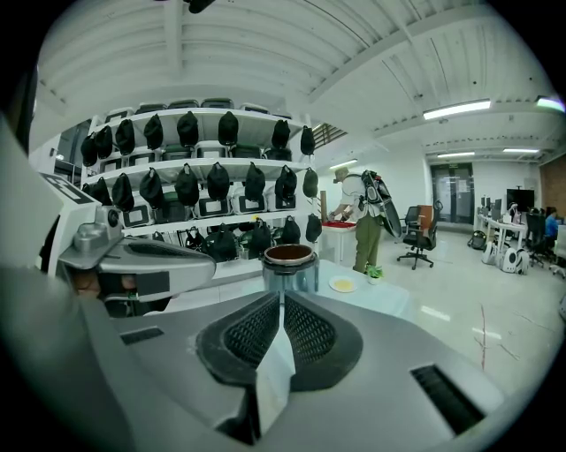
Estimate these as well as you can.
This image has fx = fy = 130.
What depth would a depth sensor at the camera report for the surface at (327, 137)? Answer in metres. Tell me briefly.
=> 3.99 m or so.
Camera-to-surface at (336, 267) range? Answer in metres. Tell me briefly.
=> About 0.83 m.
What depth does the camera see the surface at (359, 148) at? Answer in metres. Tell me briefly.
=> About 3.66 m.
